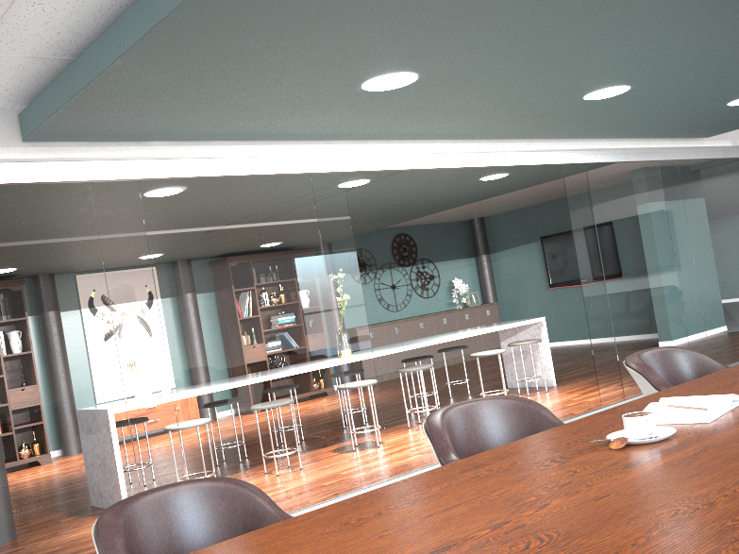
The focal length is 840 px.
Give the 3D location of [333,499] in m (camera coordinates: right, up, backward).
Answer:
(-0.19, -1.20, -4.48)

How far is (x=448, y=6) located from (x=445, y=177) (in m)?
4.15

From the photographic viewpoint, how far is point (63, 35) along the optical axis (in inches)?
115

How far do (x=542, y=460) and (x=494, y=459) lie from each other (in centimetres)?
13

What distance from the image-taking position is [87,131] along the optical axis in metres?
3.60

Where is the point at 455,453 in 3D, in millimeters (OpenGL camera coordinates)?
(232, -478, -2256)

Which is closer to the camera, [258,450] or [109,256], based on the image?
[109,256]

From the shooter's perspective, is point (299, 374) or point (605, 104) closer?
point (299, 374)

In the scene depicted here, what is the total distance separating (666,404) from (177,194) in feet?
9.14

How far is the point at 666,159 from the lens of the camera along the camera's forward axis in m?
6.98

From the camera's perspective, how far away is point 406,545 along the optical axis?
1318 mm

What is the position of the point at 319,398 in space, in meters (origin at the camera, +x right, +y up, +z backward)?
(-0.27, -0.66, -4.53)

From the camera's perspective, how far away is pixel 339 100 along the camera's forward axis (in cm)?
382

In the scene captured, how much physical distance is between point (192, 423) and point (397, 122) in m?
1.89

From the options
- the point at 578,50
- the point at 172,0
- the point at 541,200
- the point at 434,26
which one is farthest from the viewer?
the point at 541,200

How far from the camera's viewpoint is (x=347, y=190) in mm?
6704

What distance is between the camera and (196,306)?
414cm

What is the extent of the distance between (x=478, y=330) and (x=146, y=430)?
443 centimetres

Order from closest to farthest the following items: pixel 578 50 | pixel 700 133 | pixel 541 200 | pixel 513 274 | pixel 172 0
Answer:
pixel 172 0
pixel 578 50
pixel 700 133
pixel 541 200
pixel 513 274

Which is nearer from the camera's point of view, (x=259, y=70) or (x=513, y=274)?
(x=259, y=70)

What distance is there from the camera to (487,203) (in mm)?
11640

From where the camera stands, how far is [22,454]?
3.52 metres

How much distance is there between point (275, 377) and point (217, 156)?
1176 mm
